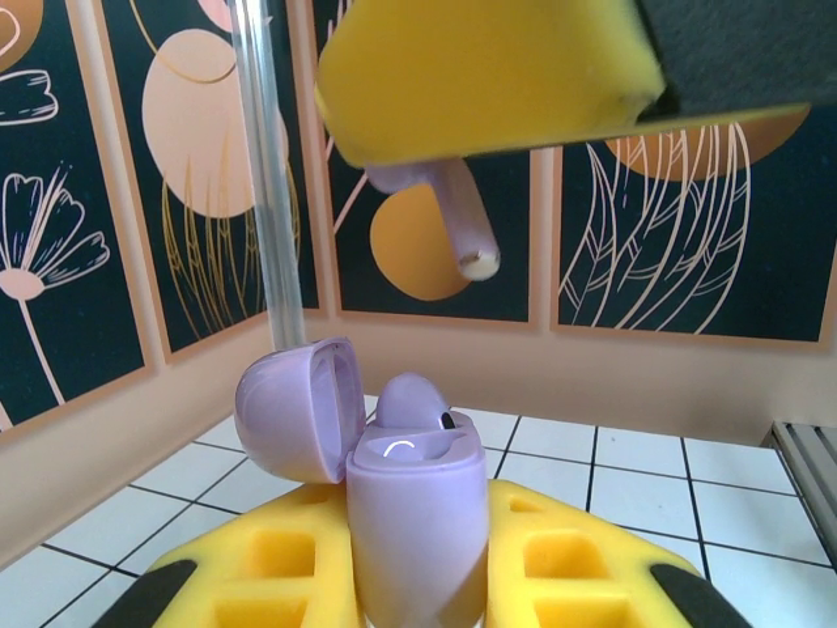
Query: Need the closer of the case lid located at <301, 412> and the metal corner post located at <251, 32> to the camera.
Result: case lid
Query: Tell me if the case lid located at <301, 412> would slide into a 0.05 meters opening without touching the sides. (yes/no)
Result: Yes.
